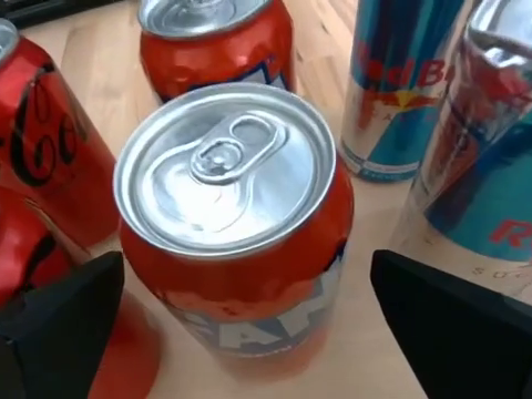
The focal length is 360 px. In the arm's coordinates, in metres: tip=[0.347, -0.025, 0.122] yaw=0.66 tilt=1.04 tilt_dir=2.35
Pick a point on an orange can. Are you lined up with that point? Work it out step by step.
Orange can: at (232, 223)
Where the gripper would land if lowered straight down: (251, 263)
Error right in the picture ~ -0.001 m
Error up in the picture ~ -0.006 m, after correcting for the viewing angle (in raw pixels, the point is above the landing spot)
Picture right, in the arm's axes = (cos(yaw), sin(yaw)) = (cos(0.66), sin(0.66)) = (0.790, 0.613)
Picture up, in the arm's axes = (-sin(yaw), cos(yaw)) = (-0.613, 0.790)
Move = error right * picture right + error up * picture up = -0.001 * (0.790, 0.613) + (-0.006) * (-0.613, 0.790) = (0.003, -0.005) m
Goal = tip + move = (0.347, -0.025) + (0.003, -0.005) = (0.350, -0.030) m
Distance to move = sqrt(0.003**2 + (-0.005)**2) = 0.006 m
Lined up (within 0.02 m)? 0.006 < 0.02, so yes
